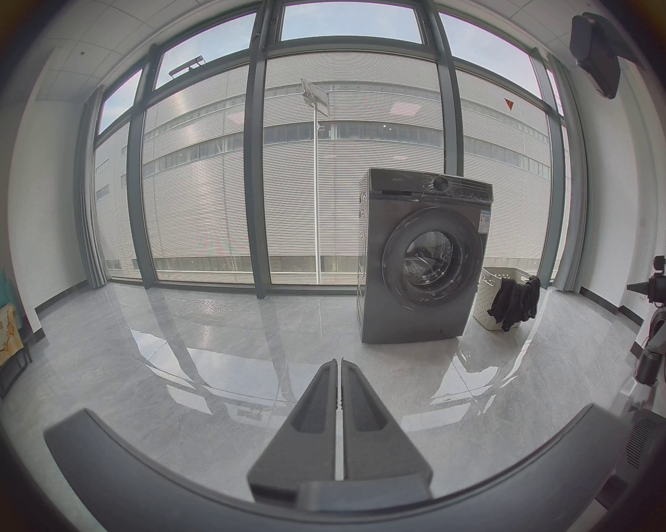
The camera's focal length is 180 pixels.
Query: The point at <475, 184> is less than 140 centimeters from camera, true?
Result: yes
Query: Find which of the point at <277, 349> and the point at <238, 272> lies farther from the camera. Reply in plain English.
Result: Seen from the camera, of the point at <277, 349> and the point at <238, 272> the further one is the point at <238, 272>.
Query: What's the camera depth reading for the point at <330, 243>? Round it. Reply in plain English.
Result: From the lens, the point at <330, 243> is about 140 centimeters away.
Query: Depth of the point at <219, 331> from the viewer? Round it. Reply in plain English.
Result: From the viewpoint of this photo, the point at <219, 331> is 98 centimeters away.
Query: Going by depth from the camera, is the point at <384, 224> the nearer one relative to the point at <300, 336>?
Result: yes
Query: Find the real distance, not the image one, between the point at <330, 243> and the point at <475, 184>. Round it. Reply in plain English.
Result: The direct distance between the point at <330, 243> and the point at <475, 184> works out to 101 centimeters.
